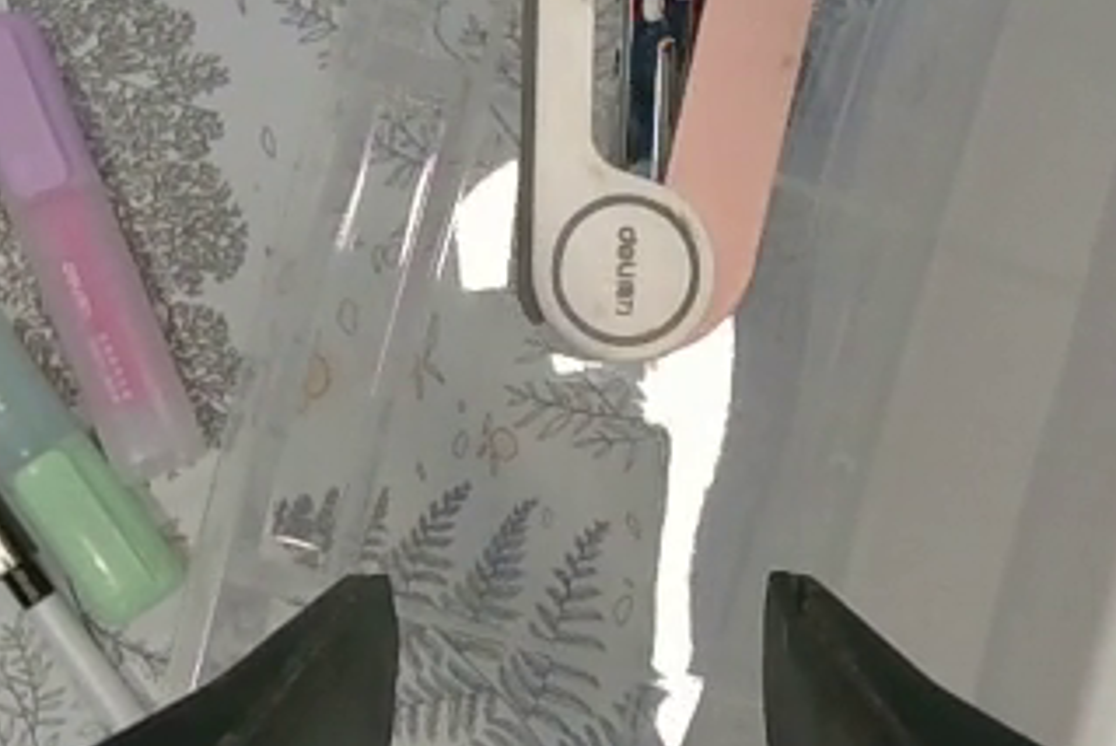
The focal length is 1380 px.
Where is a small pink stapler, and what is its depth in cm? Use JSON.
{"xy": [638, 222], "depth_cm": 19.2}
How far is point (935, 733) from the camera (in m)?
0.096
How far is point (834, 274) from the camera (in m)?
0.366
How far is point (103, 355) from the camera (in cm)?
33.4
